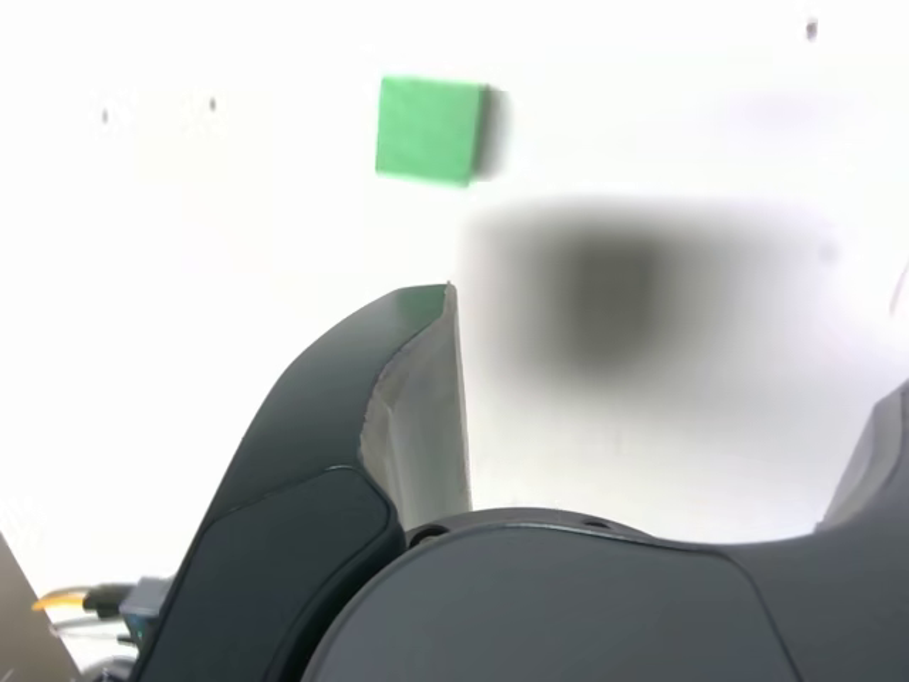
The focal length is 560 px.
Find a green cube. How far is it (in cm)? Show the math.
Pixel: (428, 117)
Endpoints: (379, 122), (477, 136)
Apparent size = sqrt((477 - 379)**2 + (136 - 122)**2) = 99 px
Physical size ~ 4.0 cm
Distance = focal length * physical size / apparent size = 560 * 4.0 / 99 = 22.6 cm
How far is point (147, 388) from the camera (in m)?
0.34
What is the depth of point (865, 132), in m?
0.23
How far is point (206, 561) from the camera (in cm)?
6.5
